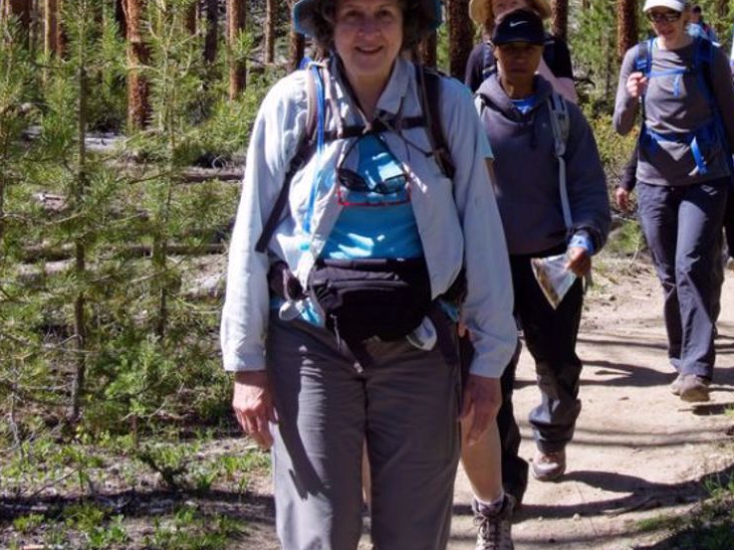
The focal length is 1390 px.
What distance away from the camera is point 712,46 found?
614 cm

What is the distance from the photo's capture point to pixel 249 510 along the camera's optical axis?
19.1 feet

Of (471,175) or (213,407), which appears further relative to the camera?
(213,407)

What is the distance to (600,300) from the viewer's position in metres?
10.2

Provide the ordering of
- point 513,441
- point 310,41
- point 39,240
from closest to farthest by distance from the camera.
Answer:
point 310,41, point 513,441, point 39,240

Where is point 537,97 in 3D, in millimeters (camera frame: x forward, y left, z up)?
(4835, -597, 622)

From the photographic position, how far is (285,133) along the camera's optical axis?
3270mm

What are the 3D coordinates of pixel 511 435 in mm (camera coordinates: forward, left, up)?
(5077, -529, -587)

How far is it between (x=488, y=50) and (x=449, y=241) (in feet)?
7.31

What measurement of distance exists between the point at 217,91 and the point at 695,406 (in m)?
2.96

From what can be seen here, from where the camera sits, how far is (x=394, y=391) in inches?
130

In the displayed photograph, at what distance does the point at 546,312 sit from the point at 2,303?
2.26m

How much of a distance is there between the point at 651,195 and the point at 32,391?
2.90 metres

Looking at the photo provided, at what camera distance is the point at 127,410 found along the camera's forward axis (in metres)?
6.59

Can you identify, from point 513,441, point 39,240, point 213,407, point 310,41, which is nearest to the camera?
point 310,41

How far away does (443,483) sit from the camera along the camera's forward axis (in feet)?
11.0

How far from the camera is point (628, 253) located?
38.9ft

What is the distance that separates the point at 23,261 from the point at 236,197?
1.30 meters

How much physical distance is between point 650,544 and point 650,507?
52 centimetres

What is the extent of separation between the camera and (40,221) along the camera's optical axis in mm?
5858

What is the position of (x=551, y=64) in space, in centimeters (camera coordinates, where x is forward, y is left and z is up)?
(566, -76, 87)

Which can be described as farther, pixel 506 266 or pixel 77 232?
pixel 77 232

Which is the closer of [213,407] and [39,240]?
[39,240]
